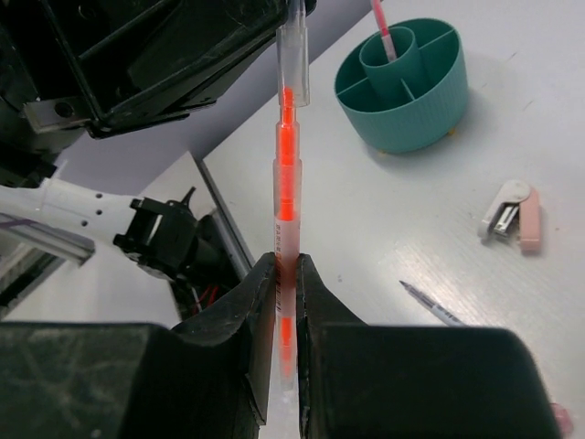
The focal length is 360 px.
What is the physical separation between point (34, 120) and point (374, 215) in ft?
1.204

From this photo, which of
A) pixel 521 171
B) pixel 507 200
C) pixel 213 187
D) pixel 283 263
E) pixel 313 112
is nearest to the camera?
pixel 283 263

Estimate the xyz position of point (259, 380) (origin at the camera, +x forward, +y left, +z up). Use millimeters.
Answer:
(75, 9, -34)

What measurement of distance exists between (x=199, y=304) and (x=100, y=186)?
0.356 m

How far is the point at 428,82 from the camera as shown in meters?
0.426

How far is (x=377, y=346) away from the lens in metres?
0.032

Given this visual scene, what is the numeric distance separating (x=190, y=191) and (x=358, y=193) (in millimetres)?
317

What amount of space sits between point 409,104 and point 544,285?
215mm

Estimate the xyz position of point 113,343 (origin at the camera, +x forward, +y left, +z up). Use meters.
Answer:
(0.033, 0.017, -0.012)

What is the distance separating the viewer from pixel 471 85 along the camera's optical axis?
1.524 feet

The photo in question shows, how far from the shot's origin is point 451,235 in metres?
0.382

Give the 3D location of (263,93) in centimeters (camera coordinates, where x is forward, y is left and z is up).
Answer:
(71.3, 7.3, 24.5)

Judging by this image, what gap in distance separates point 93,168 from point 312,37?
482 millimetres

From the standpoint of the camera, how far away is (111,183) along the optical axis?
69.4 centimetres

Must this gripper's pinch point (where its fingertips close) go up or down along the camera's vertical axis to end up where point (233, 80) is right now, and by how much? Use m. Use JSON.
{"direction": "up", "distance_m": 0.074}

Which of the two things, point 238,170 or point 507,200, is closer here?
point 507,200

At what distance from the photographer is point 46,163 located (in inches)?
9.87

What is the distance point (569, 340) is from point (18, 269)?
1.069m

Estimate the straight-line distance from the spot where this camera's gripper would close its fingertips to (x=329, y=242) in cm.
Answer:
30.9

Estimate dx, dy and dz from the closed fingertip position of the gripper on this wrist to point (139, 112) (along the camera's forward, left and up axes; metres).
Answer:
(-0.018, 0.053, 0.058)

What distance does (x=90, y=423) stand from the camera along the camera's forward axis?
2.9 centimetres

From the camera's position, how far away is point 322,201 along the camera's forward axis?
19.40 inches

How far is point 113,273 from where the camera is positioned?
2.133 ft

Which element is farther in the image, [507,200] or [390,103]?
[390,103]

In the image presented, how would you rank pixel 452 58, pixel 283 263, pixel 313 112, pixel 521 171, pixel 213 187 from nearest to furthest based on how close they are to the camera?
pixel 283 263
pixel 521 171
pixel 452 58
pixel 313 112
pixel 213 187

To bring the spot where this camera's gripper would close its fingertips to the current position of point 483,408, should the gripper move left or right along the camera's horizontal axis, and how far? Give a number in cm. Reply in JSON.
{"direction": "right", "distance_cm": 2.1}

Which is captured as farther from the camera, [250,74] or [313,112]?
[250,74]
